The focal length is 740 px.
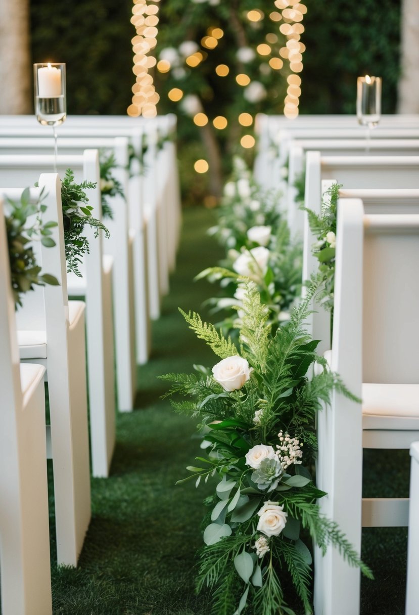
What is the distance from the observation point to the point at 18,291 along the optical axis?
1.32 metres

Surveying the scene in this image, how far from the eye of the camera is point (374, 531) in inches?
81.8

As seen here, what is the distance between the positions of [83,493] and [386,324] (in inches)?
39.8

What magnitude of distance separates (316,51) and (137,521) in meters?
6.97

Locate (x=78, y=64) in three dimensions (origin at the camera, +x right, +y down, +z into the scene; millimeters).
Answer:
(-1418, -2630, 7988)

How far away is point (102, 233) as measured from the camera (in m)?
2.50

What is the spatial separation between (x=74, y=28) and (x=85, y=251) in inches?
261

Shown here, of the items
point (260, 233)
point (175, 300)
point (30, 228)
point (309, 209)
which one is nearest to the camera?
point (30, 228)

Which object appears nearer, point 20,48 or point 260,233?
point 260,233

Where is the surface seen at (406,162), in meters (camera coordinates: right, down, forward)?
(0.55, -0.40, 2.05)

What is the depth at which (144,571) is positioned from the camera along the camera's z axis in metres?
1.88

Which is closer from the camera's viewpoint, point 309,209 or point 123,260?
point 309,209

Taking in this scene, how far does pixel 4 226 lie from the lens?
1253 millimetres

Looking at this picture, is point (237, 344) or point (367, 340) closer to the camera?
point (367, 340)

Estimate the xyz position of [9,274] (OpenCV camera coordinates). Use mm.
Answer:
(-353, -58, 1303)

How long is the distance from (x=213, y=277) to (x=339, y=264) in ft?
3.51

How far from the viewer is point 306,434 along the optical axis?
1.65 meters

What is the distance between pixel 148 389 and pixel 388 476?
1219 mm

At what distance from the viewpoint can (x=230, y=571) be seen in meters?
1.52

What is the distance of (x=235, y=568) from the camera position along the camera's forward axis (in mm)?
1551

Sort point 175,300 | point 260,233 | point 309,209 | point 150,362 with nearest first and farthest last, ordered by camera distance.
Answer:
1. point 309,209
2. point 260,233
3. point 150,362
4. point 175,300

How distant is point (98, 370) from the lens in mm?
2373

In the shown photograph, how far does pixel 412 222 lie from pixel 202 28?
23.0 feet
